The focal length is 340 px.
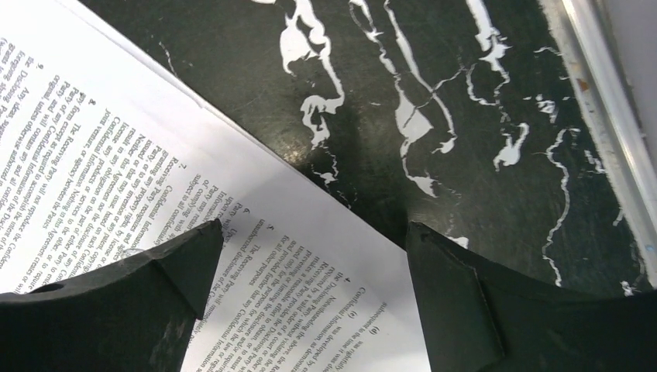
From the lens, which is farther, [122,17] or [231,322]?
[231,322]

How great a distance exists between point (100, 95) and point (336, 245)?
126 mm

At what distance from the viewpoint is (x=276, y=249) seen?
16.1 centimetres

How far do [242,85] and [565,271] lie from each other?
18.0 centimetres

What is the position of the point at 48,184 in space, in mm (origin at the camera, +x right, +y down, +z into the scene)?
(-131, -2, 155)

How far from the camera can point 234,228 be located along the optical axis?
0.16 m

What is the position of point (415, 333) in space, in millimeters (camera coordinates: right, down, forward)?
(44, 73, 170)

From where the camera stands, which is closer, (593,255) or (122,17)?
(122,17)

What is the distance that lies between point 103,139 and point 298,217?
0.312 ft

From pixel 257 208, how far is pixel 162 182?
45 mm

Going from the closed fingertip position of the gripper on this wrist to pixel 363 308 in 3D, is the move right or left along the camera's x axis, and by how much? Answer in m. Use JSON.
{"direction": "right", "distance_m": 0.025}

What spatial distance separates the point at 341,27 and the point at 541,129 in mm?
103

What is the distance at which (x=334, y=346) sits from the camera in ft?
0.56

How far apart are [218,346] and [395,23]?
175mm

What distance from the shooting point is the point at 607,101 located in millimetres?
153

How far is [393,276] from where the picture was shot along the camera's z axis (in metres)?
0.16

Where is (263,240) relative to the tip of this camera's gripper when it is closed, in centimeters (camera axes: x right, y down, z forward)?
(-2.4, 0.7, 1.1)

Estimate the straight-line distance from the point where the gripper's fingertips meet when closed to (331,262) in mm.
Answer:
24

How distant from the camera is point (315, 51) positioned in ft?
0.48

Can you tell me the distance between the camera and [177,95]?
0.15 m

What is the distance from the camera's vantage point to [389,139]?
154 mm

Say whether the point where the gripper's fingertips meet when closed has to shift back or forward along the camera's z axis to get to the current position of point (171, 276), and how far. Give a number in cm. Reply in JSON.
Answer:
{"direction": "back", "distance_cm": 4.9}

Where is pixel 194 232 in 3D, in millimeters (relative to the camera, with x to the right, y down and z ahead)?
(-50, 16, 123)

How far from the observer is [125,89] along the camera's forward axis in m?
0.15
